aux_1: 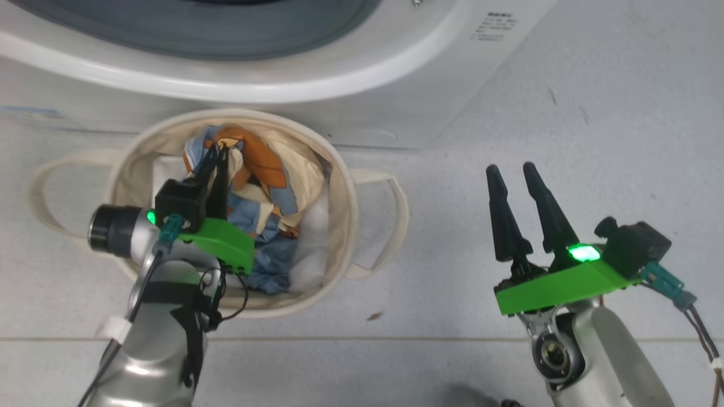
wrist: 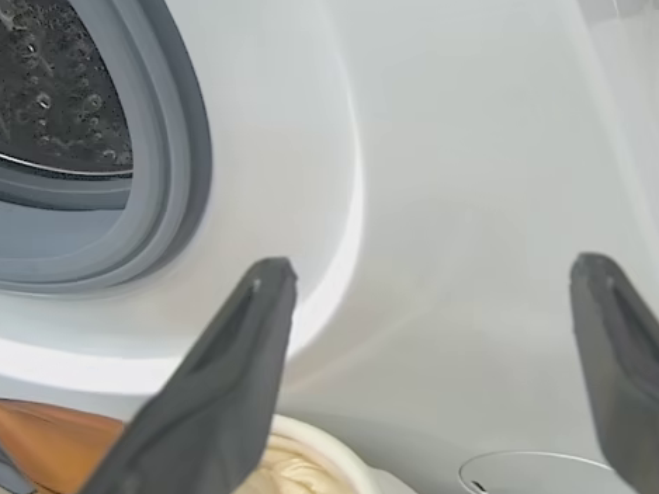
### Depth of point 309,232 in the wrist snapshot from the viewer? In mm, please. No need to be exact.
about 319mm

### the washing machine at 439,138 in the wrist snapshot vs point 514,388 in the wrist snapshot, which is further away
point 514,388 in the wrist snapshot

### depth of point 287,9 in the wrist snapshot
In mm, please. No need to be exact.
about 225mm

